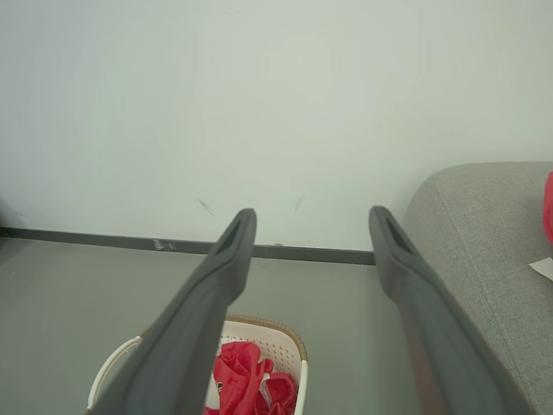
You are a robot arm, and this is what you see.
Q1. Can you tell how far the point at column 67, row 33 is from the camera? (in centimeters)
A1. Somewhere near 60.3 cm.

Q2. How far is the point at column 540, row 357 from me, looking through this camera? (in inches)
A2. Around 7.7 in.

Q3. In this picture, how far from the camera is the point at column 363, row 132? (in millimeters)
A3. Depth: 554 mm.

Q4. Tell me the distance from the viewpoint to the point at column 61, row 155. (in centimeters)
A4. I'd estimate 79.8 cm.

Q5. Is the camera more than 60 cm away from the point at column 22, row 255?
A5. Yes.

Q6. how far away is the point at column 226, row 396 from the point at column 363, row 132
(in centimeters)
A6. That's roughly 51.8 cm.

